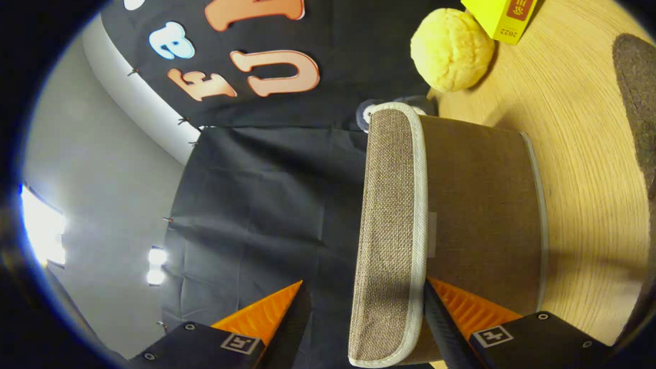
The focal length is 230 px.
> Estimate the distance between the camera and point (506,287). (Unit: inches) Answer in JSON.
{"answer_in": 5.3}
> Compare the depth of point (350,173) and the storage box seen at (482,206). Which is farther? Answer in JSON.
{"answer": "point (350,173)"}
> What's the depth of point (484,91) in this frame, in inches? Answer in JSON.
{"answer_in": 11.3}
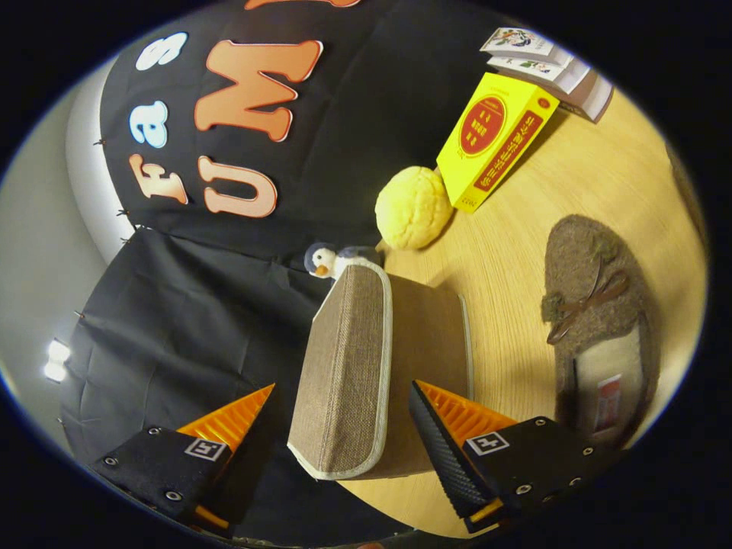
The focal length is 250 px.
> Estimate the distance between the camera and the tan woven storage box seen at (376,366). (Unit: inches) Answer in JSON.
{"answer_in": 8.0}
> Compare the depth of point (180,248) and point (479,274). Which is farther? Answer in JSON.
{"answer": "point (180,248)"}
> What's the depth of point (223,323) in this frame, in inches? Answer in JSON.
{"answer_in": 34.4}
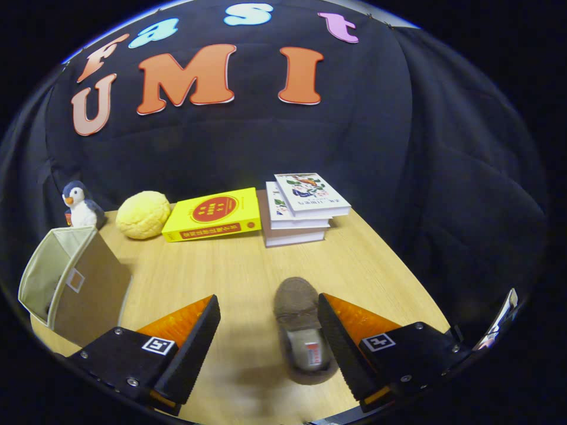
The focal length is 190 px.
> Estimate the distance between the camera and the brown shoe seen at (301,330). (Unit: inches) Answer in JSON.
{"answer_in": 8.2}
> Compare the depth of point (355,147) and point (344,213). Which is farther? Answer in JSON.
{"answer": "point (355,147)"}
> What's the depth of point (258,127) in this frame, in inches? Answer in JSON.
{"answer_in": 23.8}
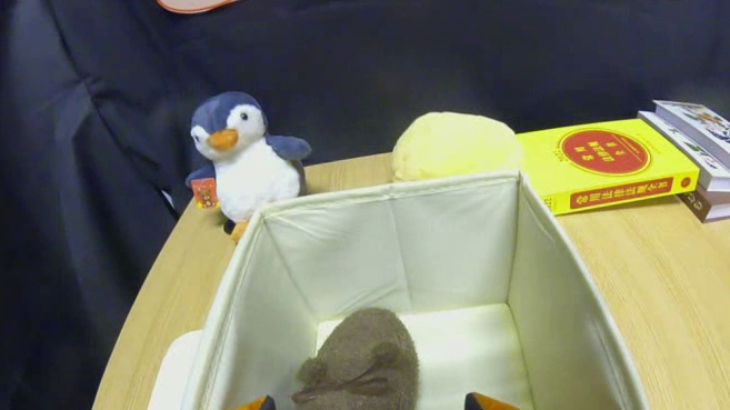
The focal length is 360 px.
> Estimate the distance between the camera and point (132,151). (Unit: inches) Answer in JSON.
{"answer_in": 28.7}
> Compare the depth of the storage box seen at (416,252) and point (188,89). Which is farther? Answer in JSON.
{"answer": "point (188,89)"}
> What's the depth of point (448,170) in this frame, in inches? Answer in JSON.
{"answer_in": 15.4}
